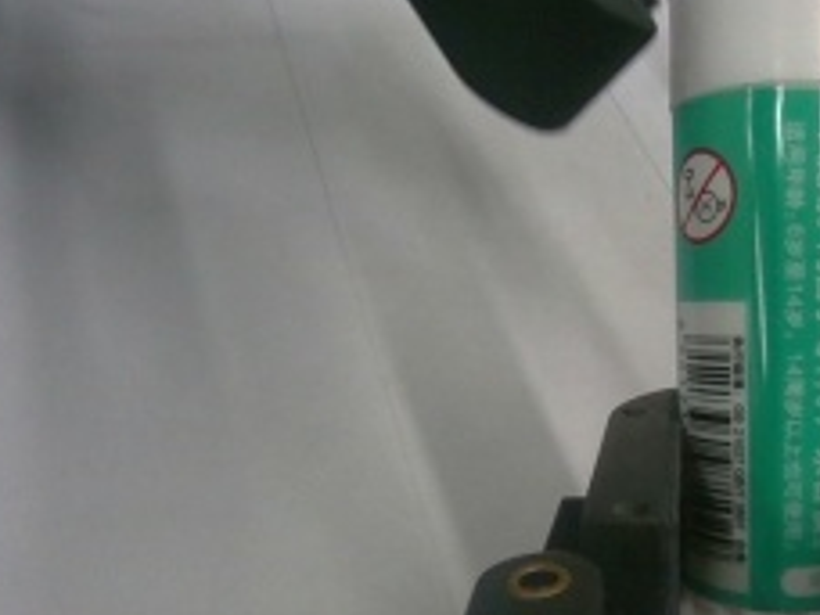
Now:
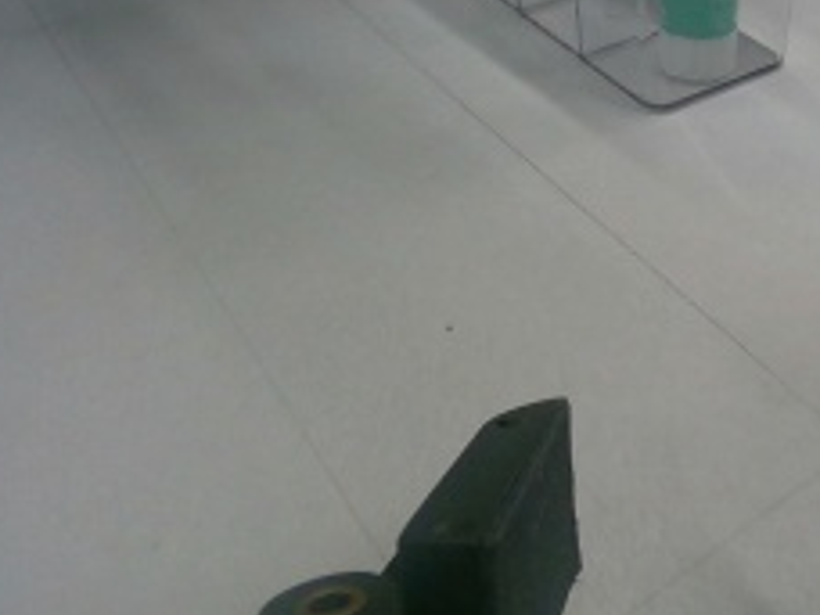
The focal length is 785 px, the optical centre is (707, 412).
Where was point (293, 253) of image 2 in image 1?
[514, 455]
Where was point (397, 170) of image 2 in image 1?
[645, 359]
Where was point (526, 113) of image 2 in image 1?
hidden
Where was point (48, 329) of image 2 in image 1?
[220, 495]
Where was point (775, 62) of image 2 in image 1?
out of view
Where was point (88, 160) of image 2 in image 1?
[300, 243]
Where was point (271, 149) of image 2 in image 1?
[506, 285]
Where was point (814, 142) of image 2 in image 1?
out of view
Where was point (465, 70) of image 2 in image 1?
hidden
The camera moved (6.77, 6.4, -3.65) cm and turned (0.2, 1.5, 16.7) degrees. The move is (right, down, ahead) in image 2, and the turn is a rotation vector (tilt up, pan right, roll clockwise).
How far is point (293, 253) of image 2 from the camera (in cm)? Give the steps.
In image 1: (514, 455)
Lens distortion: small
With the camera's turn undone = (514, 455) rotated by (-0.2, -1.5, -16.7) degrees = (513, 515)
Shift in y = 515 - 253 = 262 px
Pixels from centre = 515 - 412 = 103 px
Depth = (focal length * move down - pixels from centre * move ahead) / shift = (785 * 6.4 - 103 * (-3.65)) / 262 = (5024 - (-375.95)) / 262 = 5399.95 / 262 = 20.6 cm
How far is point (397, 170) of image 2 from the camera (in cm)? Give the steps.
In image 1: (645, 359)
Lens distortion: small
With the camera's turn undone = (645, 359) rotated by (-0.2, -1.5, -16.7) degrees = (612, 385)
Shift in x = 612 - 397 = 215 px
Pixels from centre = 612 - 707 = -95 px
Depth = (focal length * move right - pixels from centre * move ahead) / shift = (785 * 6.77 - (-95) * (-3.65)) / 215 = (5314.45 - 346.75) / 215 = 4967.7 / 215 = 23.1 cm
